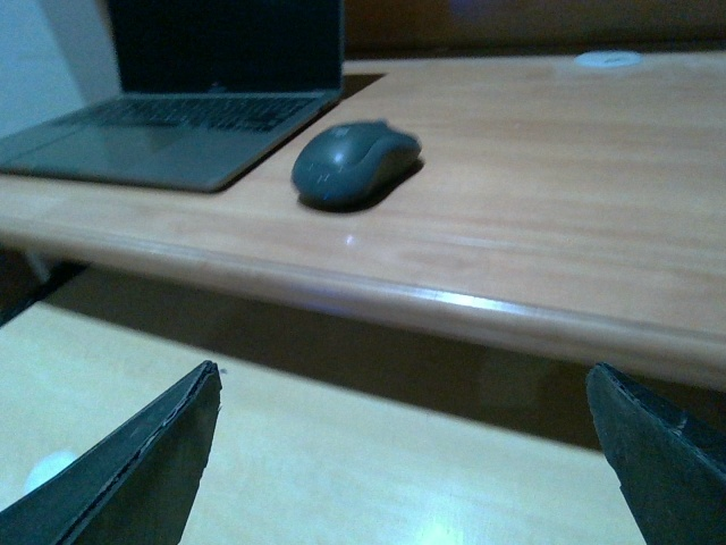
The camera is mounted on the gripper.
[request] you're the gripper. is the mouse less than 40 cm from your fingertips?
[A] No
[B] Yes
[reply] [B]
